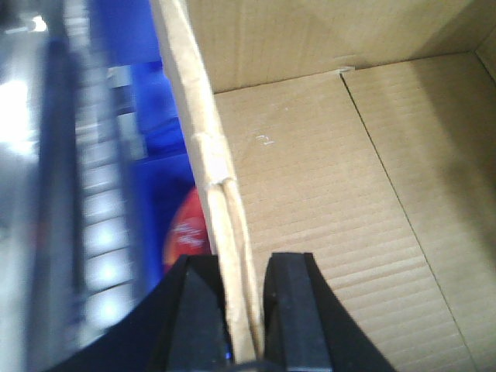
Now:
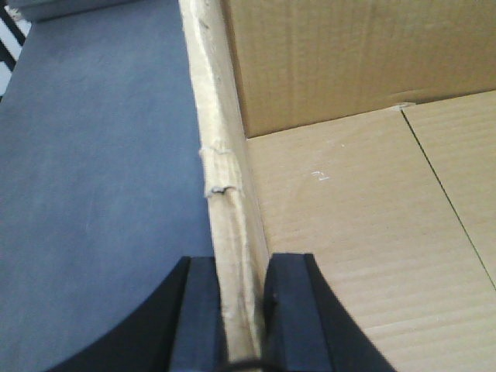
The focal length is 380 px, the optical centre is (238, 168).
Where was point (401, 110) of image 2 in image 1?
[341, 74]
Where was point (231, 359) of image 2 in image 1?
moved
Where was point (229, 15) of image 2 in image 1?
out of view
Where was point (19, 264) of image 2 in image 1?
out of view
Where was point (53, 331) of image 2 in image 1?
out of view
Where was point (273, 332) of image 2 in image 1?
on the gripper
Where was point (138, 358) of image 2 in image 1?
on the gripper
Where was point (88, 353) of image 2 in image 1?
on the gripper
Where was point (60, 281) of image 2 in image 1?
out of view
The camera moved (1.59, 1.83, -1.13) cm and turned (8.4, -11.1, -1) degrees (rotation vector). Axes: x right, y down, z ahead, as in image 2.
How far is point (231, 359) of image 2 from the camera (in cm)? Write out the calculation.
In image 1: it moved, so can't triangulate
Depth by eye ≈ 8.3 cm
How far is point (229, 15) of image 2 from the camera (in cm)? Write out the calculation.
In image 1: out of view, so can't triangulate
Depth by eye ≈ 24.1 cm
